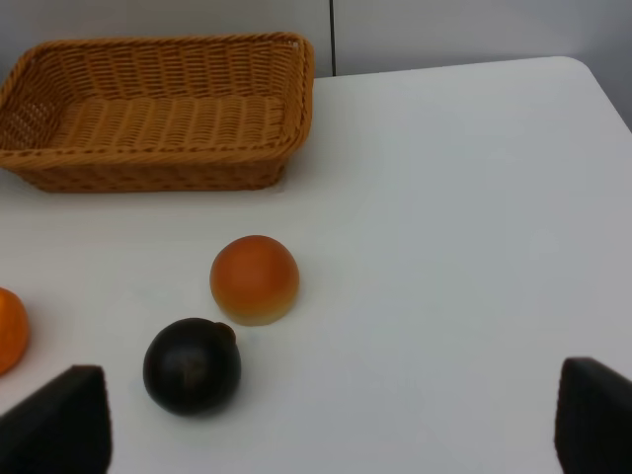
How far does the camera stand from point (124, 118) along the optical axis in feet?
2.125

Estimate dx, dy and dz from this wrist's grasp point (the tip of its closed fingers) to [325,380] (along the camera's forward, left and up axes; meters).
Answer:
(0.299, -0.002, -0.069)

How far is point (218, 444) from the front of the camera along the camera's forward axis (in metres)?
0.392

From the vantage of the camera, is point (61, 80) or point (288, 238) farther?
point (61, 80)

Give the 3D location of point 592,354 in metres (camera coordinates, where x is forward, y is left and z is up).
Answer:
(0.425, -0.191, -0.081)

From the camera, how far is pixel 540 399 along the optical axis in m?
0.403

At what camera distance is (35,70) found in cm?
62.5

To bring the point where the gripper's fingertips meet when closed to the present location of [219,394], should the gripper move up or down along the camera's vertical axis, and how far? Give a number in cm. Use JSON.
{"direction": "down", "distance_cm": 6.8}

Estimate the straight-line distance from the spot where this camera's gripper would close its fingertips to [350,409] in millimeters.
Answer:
296

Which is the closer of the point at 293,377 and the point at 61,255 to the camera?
the point at 293,377

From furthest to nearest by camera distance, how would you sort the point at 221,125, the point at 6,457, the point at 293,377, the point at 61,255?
the point at 221,125 → the point at 61,255 → the point at 293,377 → the point at 6,457

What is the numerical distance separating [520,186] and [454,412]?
0.765 ft

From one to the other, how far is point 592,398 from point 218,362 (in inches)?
11.63

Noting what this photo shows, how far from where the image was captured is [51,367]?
0.433 metres

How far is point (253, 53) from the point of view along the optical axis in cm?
63.5

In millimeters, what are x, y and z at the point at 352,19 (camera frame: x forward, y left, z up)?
(664, -37, 240)

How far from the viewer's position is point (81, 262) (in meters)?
0.498

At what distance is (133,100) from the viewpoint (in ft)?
2.195

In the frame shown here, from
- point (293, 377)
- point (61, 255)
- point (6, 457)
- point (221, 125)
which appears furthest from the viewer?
point (221, 125)

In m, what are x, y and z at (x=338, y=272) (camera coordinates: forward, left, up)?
(0.482, -0.016, -0.027)

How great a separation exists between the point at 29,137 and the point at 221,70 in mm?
203

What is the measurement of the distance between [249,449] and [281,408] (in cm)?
3.4

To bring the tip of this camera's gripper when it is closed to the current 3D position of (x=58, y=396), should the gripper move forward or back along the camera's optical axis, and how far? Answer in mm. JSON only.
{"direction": "back", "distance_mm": 23}

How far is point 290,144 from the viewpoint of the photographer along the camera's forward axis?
1.629 ft

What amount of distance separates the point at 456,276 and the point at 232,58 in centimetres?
34.0

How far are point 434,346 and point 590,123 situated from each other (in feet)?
1.017

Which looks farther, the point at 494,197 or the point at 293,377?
the point at 494,197
